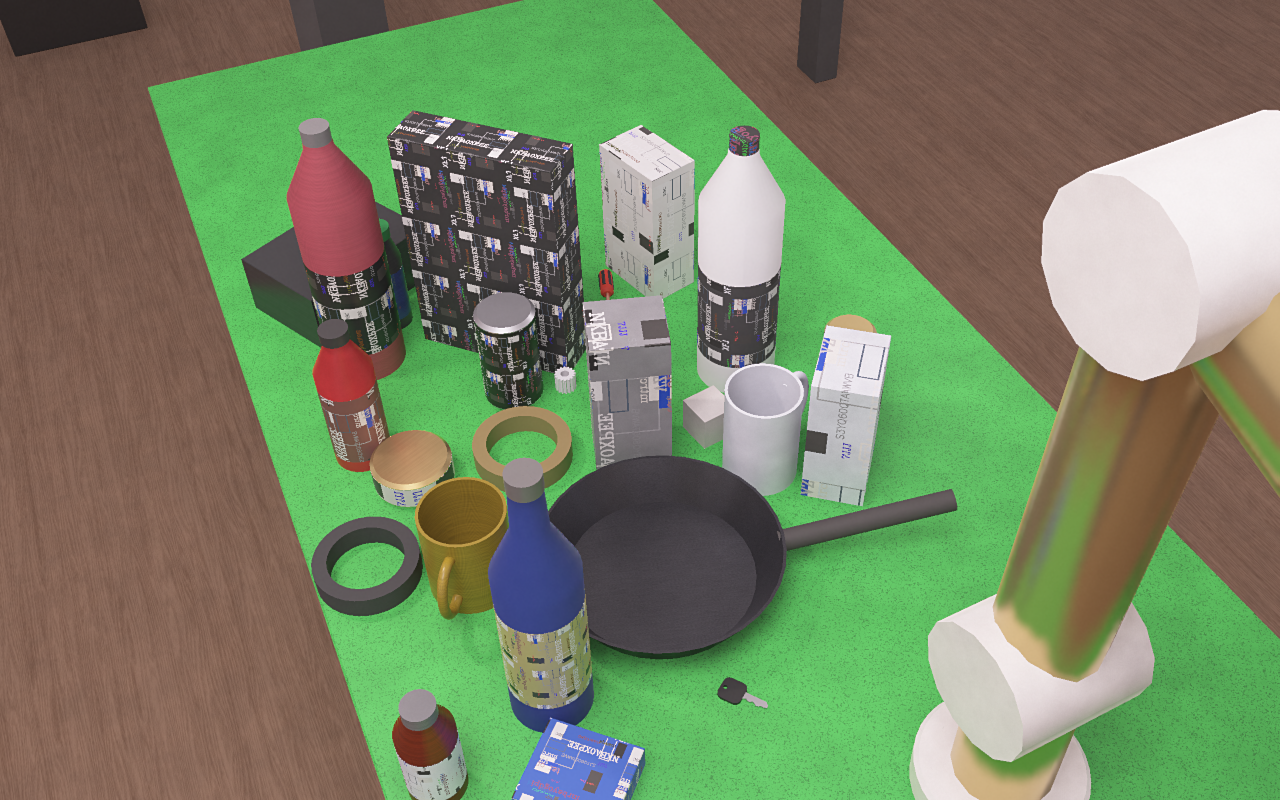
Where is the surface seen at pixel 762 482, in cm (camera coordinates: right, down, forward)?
(12.5, 8.4, 130.2)

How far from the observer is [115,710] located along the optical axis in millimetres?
2106

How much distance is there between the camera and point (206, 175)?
1757 mm

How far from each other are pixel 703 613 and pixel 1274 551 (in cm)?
152.5

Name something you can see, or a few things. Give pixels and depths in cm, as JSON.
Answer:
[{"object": "bottle", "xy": [348, 397], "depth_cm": 127.8}, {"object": "key", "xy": [738, 693], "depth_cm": 114.6}]

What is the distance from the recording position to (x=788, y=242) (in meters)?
1.619

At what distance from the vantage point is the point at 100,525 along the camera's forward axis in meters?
2.394

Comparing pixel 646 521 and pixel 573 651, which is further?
pixel 646 521

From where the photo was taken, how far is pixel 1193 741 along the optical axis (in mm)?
1104

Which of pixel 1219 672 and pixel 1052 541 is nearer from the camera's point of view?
pixel 1052 541

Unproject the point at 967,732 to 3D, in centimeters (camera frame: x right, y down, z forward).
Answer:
(24.8, 25.1, 96.2)

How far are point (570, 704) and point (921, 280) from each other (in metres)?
0.735

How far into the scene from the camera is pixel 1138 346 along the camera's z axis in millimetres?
645

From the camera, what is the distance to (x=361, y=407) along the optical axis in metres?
1.293

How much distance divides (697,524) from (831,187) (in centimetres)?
61.6

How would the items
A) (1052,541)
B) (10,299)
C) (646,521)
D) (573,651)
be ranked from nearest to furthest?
1. (1052,541)
2. (573,651)
3. (646,521)
4. (10,299)

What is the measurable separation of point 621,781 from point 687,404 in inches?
17.20

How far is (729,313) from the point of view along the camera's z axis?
1343 mm
